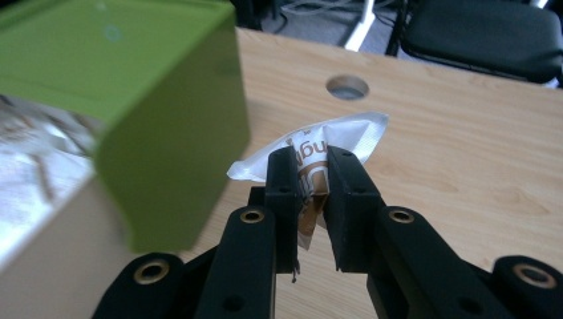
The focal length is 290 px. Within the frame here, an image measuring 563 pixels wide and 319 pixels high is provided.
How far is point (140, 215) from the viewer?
147 mm

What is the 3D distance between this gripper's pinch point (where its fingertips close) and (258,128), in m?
0.193

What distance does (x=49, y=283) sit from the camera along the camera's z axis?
0.374 ft

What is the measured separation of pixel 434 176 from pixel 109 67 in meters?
0.257

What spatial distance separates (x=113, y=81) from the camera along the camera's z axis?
0.139 meters

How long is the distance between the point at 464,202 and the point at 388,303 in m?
0.212

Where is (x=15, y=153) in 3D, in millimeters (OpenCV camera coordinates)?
(-139, -3, 150)

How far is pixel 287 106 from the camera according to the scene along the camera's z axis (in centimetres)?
32.0

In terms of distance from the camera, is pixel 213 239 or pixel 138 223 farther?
pixel 213 239

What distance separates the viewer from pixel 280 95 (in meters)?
0.333

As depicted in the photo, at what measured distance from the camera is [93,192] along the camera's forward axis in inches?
4.72

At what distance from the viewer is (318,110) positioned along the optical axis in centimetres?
31.4

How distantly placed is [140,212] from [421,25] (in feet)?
2.787

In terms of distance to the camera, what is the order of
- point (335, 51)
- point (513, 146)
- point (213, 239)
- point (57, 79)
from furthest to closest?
1. point (335, 51)
2. point (513, 146)
3. point (213, 239)
4. point (57, 79)

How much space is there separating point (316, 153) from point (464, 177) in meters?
0.212

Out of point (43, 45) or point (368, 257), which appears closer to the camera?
point (368, 257)

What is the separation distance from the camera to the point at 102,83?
138mm

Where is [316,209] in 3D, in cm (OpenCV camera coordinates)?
(1.2, 1.6, 9.4)

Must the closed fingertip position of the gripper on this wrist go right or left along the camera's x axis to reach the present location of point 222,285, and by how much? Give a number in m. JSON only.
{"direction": "left", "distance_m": 0.019}

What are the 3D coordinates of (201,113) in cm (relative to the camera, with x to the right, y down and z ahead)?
(-5.0, -2.9, 18.1)

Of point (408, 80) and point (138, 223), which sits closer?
point (138, 223)

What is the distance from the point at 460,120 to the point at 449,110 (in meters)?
0.016

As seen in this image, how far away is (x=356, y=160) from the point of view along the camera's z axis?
0.092m

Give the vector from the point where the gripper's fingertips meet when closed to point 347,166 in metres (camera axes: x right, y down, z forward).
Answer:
(0.011, -0.004, -0.024)

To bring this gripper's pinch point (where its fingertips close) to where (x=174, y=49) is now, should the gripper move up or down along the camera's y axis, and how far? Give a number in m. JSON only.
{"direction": "up", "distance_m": 0.065}

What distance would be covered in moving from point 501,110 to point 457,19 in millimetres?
626

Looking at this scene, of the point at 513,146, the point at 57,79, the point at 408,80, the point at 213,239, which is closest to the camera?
the point at 57,79
